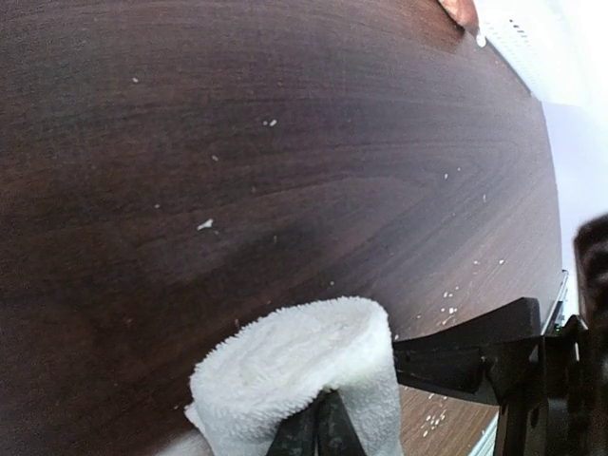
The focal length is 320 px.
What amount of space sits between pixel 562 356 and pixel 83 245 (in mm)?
172

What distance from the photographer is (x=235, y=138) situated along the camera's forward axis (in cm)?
11.0

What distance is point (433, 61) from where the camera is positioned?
0.20 m

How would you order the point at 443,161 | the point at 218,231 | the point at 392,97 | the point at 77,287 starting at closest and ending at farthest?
the point at 77,287 < the point at 218,231 < the point at 392,97 < the point at 443,161

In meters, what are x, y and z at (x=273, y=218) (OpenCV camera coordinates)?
(-0.015, -0.007, 0.120)

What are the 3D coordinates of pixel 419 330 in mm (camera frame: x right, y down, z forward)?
(64, 55, 178)

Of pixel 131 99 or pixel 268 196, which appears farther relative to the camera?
pixel 268 196

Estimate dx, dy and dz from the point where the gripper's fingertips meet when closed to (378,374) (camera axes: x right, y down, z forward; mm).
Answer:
(20, -10, 0)

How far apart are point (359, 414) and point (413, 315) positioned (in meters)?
0.09

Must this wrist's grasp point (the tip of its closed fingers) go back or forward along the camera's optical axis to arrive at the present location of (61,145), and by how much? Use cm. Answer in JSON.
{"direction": "back", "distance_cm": 1.9}

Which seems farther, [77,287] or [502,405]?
[502,405]

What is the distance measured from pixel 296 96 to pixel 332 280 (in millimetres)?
81

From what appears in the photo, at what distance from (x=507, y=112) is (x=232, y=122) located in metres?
0.33

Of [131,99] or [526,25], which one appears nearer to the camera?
[131,99]

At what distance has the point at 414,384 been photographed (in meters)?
0.14

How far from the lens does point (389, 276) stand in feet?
0.53

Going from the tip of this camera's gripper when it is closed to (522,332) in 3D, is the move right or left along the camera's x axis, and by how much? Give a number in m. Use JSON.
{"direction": "right", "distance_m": 0.075}

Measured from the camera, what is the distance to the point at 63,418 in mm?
70

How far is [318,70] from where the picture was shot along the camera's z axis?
5.27 inches

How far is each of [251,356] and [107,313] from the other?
0.05 meters

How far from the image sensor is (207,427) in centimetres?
8.1

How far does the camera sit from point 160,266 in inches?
3.71

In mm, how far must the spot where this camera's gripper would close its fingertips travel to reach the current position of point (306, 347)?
20

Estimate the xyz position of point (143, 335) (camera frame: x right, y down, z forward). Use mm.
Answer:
(-54, 31, 90)

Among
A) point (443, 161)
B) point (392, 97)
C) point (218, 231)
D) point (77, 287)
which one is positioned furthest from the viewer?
point (443, 161)

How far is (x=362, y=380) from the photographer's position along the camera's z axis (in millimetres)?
90
